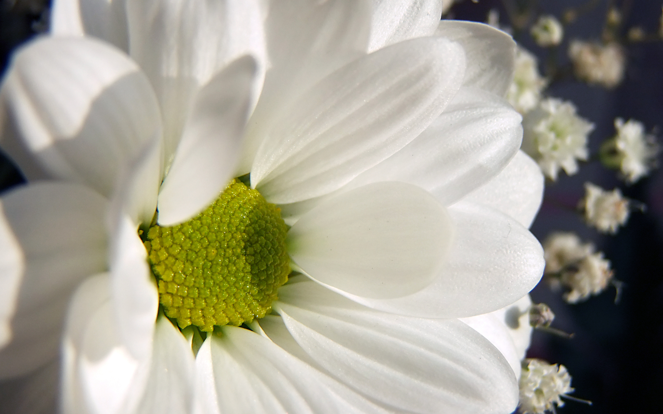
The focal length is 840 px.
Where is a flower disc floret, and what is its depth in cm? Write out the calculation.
Pixel: (221, 260)
Edge pixels: (164, 310), (280, 211)
Apparent size = sqrt((280 - 164)^2 + (310 - 211)^2) = 153 px
Real size ≈ 1.3 cm
Distance from the camera = focal length * real size / apparent size = 840 * 1.3 / 153 = 7.1 cm
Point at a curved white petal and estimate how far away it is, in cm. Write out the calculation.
Pixel: (356, 119)
Edge pixels: (254, 187), (459, 47)
Apparent size = sqrt((459 - 254)^2 + (187 - 47)^2) = 248 px
Real size ≈ 2.0 cm
Distance from the camera = focal length * real size / apparent size = 840 * 2.0 / 248 = 6.8 cm
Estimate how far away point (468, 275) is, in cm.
7.2
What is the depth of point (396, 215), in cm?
6.9
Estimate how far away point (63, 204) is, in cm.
5.7
